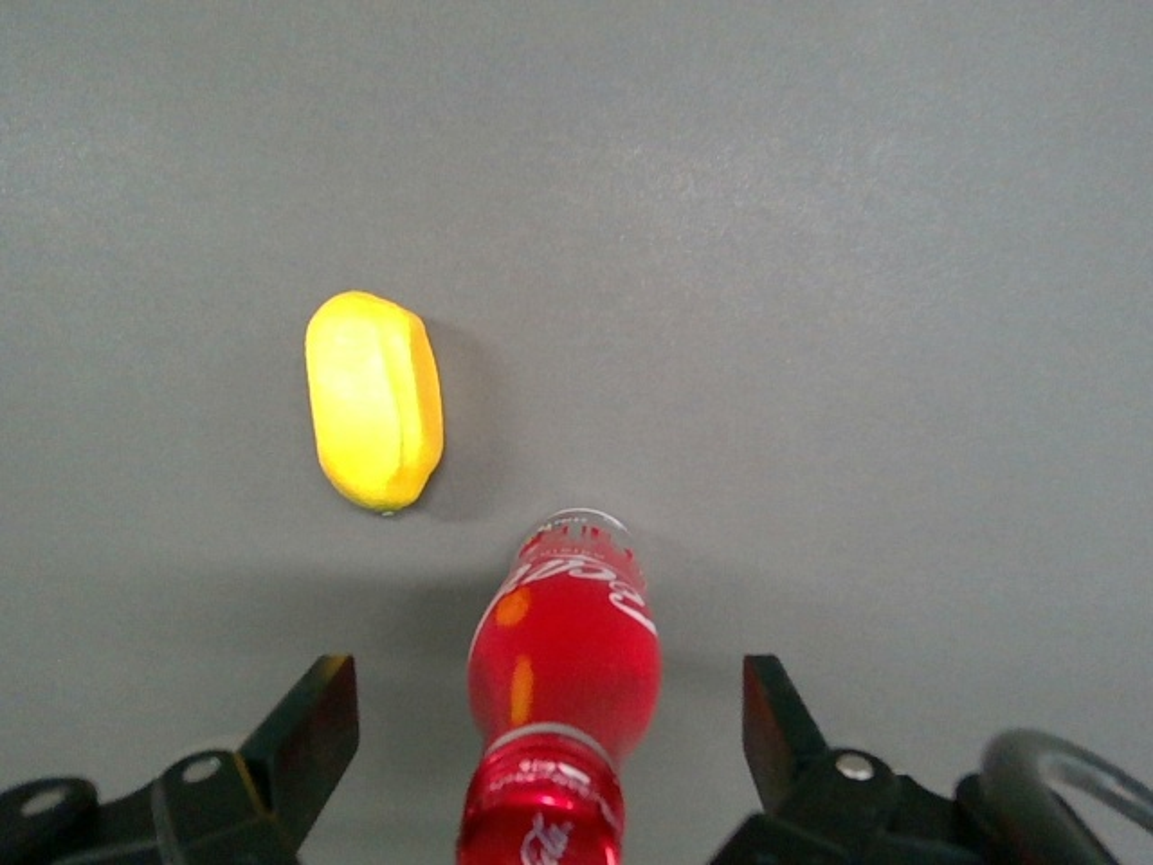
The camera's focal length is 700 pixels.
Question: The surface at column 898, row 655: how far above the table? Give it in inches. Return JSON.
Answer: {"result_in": 0.0}

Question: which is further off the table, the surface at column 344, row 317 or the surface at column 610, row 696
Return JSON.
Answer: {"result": "surface at column 610, row 696"}

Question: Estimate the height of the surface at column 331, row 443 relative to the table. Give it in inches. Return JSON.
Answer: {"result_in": 1.9}

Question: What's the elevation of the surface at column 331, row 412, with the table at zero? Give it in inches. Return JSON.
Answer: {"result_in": 2.0}

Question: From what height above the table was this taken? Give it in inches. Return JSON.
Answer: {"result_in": 11.1}

